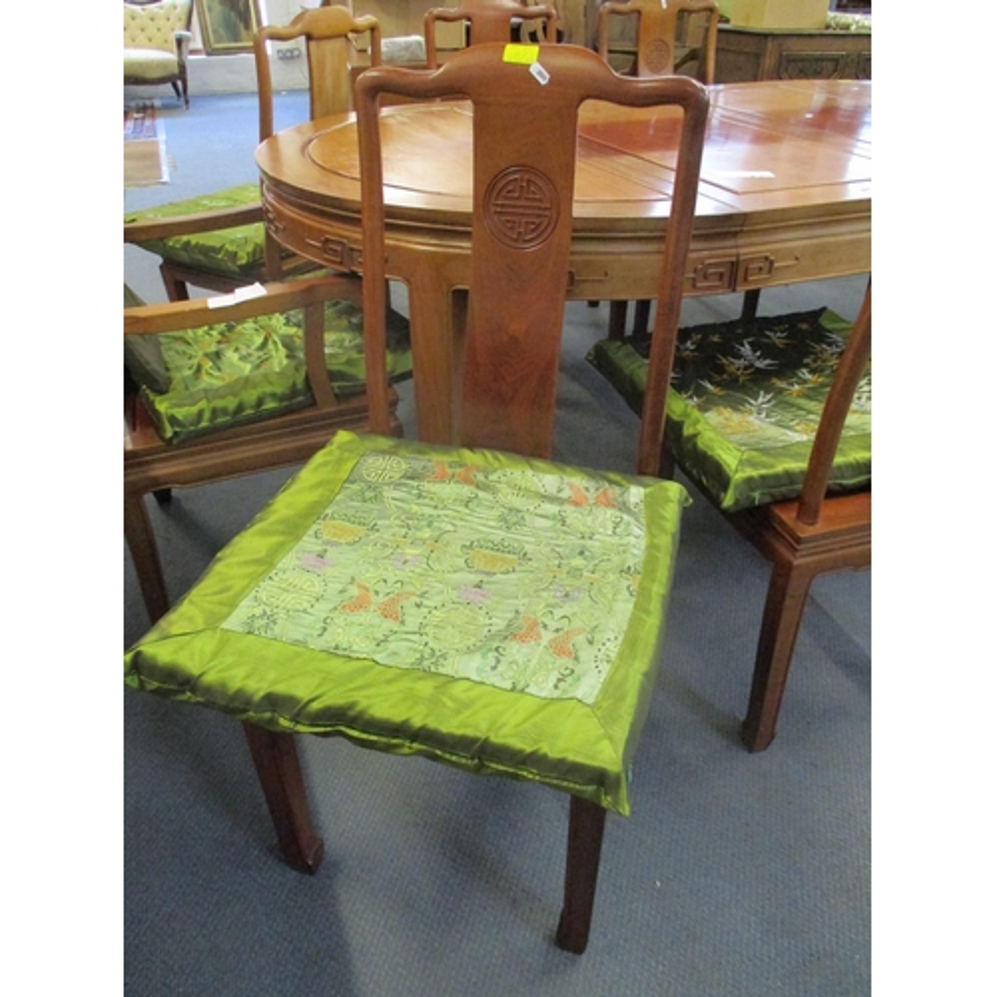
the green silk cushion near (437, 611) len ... 50.0 cm.
